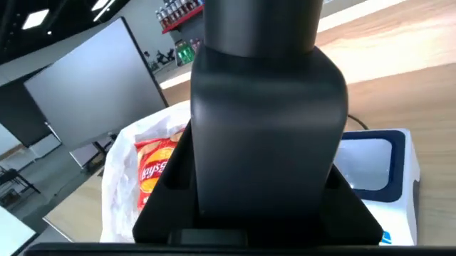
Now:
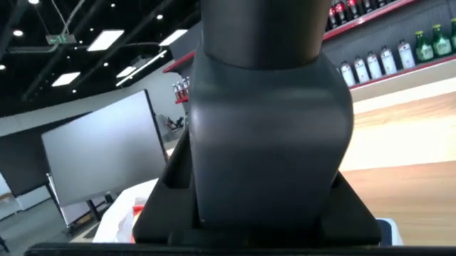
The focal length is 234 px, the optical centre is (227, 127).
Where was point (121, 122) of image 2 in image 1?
[104, 59]
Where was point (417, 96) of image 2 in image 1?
out of view
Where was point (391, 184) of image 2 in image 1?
[400, 93]
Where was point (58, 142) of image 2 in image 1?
[45, 89]
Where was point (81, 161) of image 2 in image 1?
[74, 106]
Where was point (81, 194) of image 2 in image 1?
[83, 138]
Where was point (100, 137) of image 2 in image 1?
[86, 78]
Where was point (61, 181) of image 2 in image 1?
[60, 128]
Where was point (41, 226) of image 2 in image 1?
[61, 169]
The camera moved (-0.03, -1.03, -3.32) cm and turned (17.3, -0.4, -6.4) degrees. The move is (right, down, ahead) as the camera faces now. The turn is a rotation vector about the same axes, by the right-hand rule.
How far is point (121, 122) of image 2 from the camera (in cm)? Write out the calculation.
Match in image 1: (104, 59)
Lens distortion: small
Without the rotation = (104, 59) rotated by (-17.3, 0.4, 6.4) degrees = (116, 119)
Parallax in x = 116 - 121 = -5 px, too small to triangulate
Estimated depth ~ 73.9 cm
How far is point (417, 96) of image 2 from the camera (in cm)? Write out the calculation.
Match in image 1: out of view, so can't triangulate
Estimated depth ~ 34.4 cm
